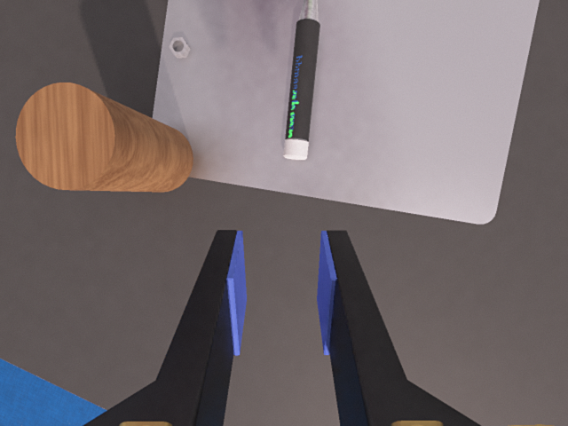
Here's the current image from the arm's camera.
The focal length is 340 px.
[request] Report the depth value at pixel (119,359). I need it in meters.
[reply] I'd estimate 0.218 meters.
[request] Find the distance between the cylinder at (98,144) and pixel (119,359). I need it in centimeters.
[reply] Around 15.3 centimeters.
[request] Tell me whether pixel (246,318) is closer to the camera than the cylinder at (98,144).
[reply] No
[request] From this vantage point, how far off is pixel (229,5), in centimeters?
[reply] Depth: 19.9 centimeters.
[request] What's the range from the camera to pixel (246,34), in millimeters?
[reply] About 199 millimeters.
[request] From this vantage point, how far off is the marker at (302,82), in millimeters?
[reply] 184 millimeters from the camera.
